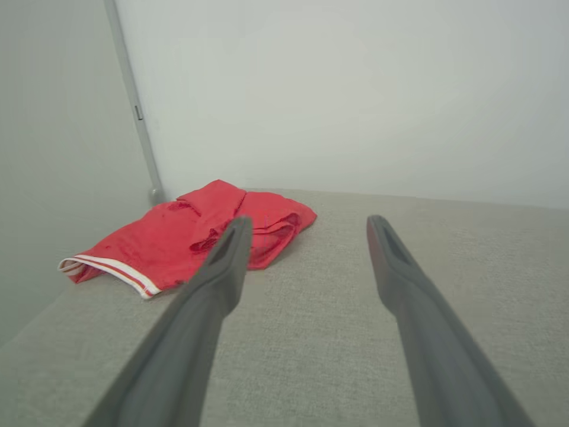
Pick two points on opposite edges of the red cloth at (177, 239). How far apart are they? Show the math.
Real size ≈ 31.1 cm
Edge pixels: (59, 270), (307, 207)
Size in the image = √((307 - 59)² + (270 - 207)²) = 256 px
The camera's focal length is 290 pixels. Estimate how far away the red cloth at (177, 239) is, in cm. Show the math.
Depth = focal length · real size / size in the image = 290 · 31.1 / 256 = 35.2 cm
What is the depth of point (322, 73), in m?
0.625
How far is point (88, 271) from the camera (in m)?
0.338
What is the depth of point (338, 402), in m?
0.204
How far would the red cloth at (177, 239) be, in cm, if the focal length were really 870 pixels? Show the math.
Depth = focal length · real size / size in the image = 870 · 31.1 / 256 = 105.7 cm
